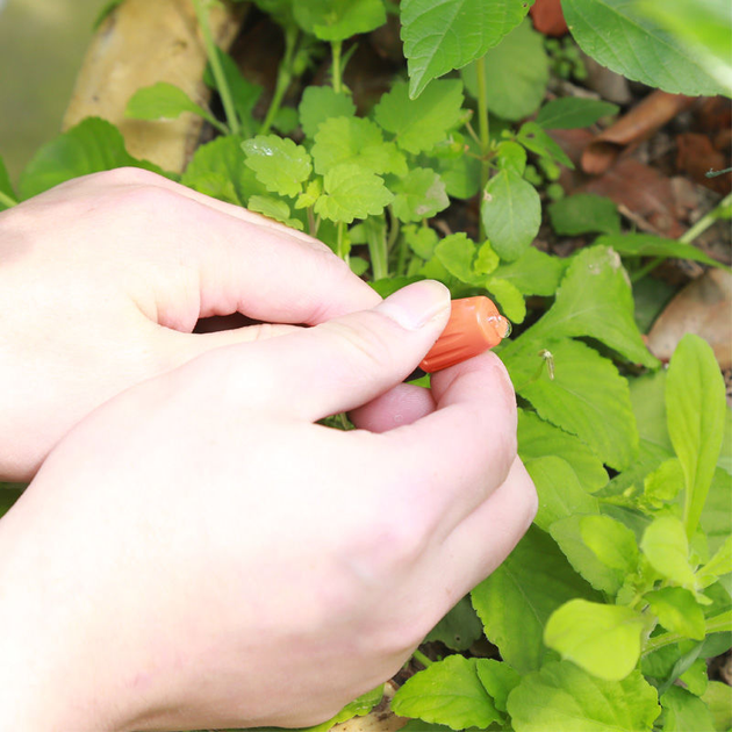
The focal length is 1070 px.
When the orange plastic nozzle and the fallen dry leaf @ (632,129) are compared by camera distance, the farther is the fallen dry leaf.
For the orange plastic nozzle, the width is 12 mm.
